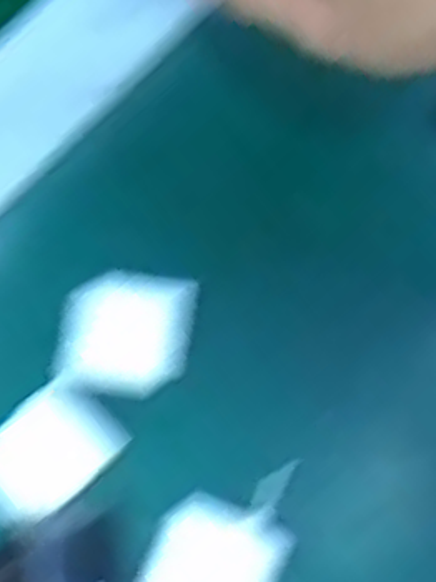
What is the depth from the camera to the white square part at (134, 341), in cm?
36.5
